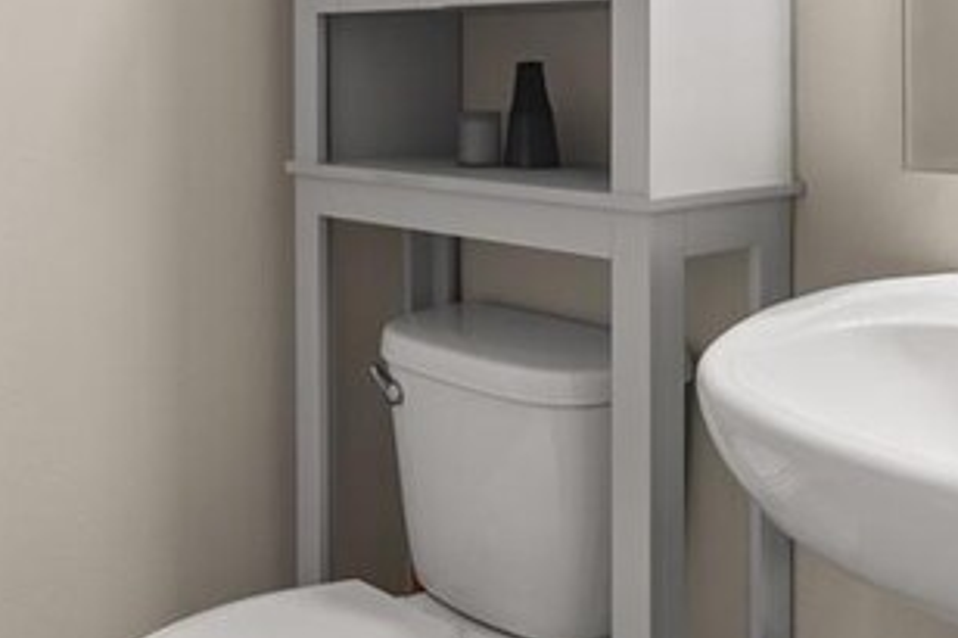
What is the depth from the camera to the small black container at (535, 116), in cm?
178.2
